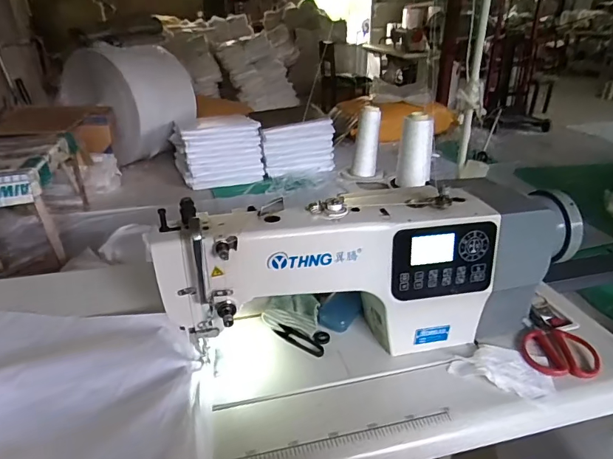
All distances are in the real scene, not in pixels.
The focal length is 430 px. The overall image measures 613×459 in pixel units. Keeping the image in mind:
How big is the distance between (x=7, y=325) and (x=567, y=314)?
0.94 meters

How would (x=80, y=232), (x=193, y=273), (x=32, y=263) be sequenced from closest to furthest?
(x=193, y=273) → (x=32, y=263) → (x=80, y=232)

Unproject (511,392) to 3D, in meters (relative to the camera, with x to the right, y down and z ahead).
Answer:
(0.285, 0.226, 0.601)

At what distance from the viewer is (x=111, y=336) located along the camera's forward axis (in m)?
0.69

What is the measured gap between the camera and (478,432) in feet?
1.82

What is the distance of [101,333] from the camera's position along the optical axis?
0.70 meters

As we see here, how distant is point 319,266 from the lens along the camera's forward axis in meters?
0.57

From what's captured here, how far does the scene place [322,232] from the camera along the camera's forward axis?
0.55 m

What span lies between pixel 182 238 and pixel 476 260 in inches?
15.73

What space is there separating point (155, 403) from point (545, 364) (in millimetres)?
561

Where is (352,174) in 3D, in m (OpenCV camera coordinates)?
(0.118, -0.141, 1.110)

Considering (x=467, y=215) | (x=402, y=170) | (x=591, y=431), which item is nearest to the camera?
(x=467, y=215)

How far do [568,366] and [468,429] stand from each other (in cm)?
20.1

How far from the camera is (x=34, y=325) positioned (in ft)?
2.36

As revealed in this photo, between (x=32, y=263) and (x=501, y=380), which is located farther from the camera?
(x=32, y=263)

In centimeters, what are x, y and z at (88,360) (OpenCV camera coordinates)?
(-32.1, 19.3, 63.9)

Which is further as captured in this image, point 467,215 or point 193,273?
point 467,215

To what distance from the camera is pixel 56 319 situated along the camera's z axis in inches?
28.95

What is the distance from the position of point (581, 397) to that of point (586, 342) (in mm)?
98

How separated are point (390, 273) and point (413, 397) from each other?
0.621 feet

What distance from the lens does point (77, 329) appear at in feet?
2.34

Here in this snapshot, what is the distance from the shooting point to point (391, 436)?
1.798 feet

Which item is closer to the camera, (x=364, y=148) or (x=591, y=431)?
(x=591, y=431)
